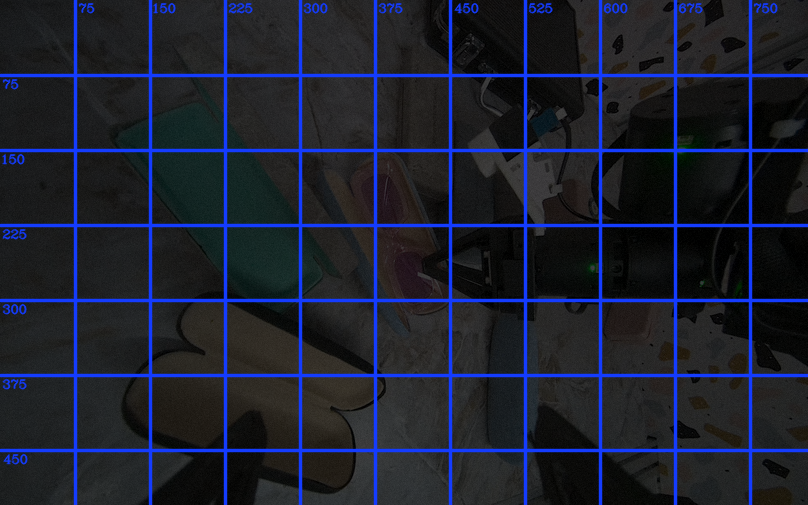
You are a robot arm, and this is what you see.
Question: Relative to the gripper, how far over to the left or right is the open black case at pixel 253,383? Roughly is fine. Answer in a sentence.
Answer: The sideways correction needed to align the end effector with the open black case at pixel 253,383 is 11cm to the left.

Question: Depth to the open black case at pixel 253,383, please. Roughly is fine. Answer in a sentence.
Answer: The open black case at pixel 253,383 sits 22cm from the camera.

